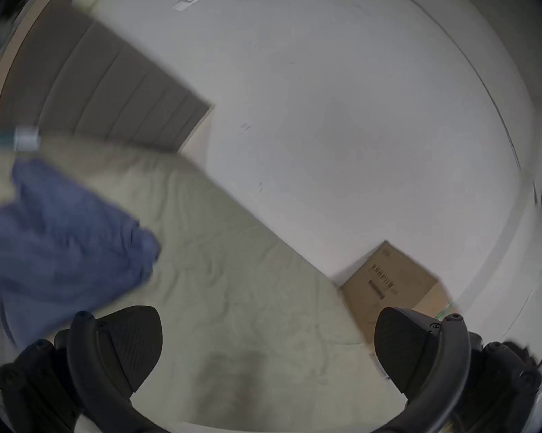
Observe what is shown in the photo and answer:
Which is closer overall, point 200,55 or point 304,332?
point 304,332

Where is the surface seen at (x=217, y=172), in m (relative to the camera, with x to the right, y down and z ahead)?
(-0.346, -0.284, 1.206)

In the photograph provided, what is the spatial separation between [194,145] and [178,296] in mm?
1101

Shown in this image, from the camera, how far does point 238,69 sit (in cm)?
104.7

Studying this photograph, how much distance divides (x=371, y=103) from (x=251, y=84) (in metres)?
0.82

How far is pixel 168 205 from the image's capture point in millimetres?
566

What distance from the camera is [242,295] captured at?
492mm

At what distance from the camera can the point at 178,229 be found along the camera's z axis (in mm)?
513

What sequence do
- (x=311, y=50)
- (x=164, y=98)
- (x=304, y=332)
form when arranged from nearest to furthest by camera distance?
(x=304, y=332) → (x=164, y=98) → (x=311, y=50)

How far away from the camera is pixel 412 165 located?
1.11m

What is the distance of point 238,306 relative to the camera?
44.7 cm

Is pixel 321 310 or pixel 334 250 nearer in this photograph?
pixel 321 310

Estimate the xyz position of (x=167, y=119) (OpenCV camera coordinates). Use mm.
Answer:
(-507, -480, 782)

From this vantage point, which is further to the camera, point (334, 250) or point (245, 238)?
point (334, 250)

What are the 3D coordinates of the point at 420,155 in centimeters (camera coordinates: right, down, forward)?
(109.6, -44.4, 108.9)

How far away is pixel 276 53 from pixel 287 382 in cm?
163.3

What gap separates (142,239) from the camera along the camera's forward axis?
34.3 cm

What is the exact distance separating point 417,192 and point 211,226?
1391 millimetres

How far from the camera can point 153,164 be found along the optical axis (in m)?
0.69

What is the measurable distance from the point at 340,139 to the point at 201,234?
1012mm

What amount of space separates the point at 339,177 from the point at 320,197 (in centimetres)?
17.9

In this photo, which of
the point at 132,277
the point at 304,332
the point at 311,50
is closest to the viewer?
the point at 132,277

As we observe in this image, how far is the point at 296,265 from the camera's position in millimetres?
1024
